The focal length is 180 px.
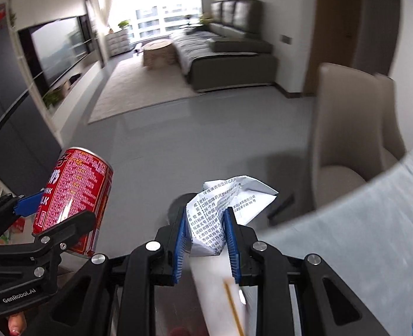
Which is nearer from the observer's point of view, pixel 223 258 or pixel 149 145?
pixel 223 258

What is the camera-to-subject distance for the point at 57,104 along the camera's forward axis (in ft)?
5.952

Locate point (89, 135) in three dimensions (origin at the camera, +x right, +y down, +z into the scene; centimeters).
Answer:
(-124.4, -35.0, 161.2)

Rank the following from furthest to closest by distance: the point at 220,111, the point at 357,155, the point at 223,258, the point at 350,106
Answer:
the point at 220,111 > the point at 357,155 > the point at 350,106 > the point at 223,258

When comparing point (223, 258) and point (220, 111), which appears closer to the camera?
point (223, 258)

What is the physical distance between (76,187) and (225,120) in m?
1.552

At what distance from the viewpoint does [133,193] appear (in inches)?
44.81

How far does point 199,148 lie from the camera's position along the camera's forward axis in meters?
1.375

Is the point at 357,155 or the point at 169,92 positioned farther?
the point at 169,92

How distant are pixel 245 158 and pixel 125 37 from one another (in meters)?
5.035

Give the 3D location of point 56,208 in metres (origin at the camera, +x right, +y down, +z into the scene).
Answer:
(-0.107, 0.029, 0.094)

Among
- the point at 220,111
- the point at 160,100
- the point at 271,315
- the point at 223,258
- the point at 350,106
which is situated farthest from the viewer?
the point at 160,100

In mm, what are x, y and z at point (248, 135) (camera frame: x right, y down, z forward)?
(343, -271, 1447)

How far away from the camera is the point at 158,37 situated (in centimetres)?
380.9

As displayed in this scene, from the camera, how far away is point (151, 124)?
1.610 metres

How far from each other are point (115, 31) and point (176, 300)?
5.753 metres

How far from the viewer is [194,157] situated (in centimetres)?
131.6

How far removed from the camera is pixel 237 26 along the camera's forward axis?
80.43 inches

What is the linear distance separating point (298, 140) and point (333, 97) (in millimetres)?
1029

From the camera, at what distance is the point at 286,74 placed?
1.737 metres

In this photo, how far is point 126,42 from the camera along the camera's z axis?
12.675 feet

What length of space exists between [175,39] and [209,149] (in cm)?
244.1

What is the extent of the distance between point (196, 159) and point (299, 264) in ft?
4.087
